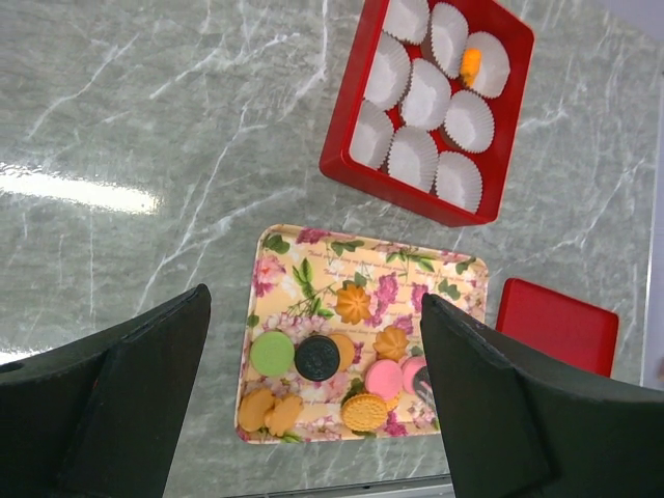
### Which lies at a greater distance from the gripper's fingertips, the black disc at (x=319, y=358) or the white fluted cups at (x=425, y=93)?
The white fluted cups.

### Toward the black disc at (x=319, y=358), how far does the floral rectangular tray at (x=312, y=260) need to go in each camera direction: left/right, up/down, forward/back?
0.3 in right, then 3.8 in down, then 0.8 in back.

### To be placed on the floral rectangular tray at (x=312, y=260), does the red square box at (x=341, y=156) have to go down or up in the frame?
Down.

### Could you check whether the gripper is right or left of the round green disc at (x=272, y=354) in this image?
Right.

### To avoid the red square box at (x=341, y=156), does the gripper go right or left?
Left.

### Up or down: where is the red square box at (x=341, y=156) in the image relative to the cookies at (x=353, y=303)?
Up.

